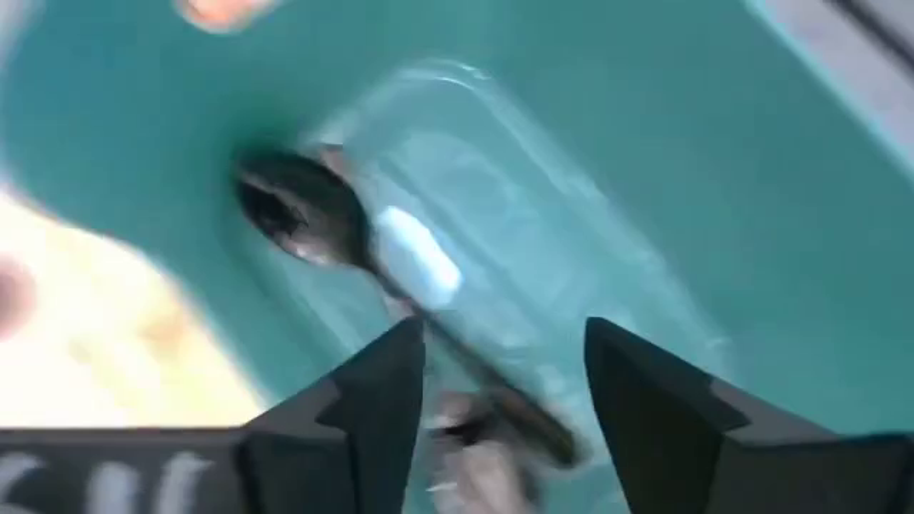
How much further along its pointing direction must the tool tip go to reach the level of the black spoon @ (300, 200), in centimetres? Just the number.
9.7

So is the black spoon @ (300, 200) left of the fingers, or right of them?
left

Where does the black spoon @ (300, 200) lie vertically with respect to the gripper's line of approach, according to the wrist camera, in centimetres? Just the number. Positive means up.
1.0

